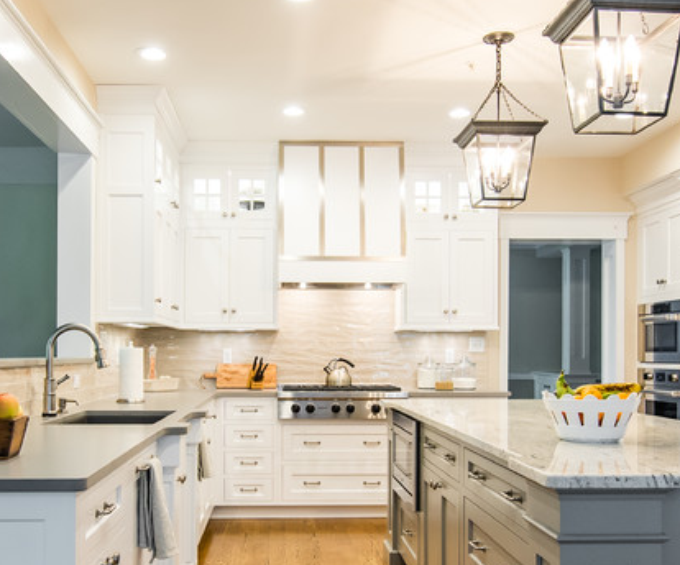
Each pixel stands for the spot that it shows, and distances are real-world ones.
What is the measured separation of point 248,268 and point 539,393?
2401 mm

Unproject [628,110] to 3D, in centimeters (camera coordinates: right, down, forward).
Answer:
(78, -46, 278)

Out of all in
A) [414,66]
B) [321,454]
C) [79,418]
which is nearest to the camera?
[79,418]

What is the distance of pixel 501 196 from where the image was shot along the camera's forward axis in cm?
457

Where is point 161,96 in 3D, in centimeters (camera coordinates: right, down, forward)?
(-97, -104, 626)

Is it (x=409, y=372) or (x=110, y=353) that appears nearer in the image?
(x=110, y=353)

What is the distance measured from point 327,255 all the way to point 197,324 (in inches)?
39.9

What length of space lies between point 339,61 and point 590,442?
3.21m

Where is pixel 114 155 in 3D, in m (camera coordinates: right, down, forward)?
(-1.21, -0.69, 6.17)

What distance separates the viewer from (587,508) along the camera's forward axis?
2.04 meters

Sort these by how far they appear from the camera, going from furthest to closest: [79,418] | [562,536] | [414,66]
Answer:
[414,66], [79,418], [562,536]

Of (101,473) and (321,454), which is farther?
(321,454)

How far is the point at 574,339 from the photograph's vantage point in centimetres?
803

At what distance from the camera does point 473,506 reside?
3.26 m

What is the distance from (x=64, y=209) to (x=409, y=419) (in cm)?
230

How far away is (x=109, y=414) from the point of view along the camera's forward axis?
4.44 metres

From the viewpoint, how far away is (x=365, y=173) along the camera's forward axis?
7.53m

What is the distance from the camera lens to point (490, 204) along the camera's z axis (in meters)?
4.73

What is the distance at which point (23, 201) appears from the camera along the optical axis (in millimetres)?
7391

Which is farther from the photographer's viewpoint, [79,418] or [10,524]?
[79,418]

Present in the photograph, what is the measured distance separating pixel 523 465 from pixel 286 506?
5.09 meters

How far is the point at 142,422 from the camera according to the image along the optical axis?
4237 mm

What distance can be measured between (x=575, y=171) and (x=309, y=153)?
6.65ft
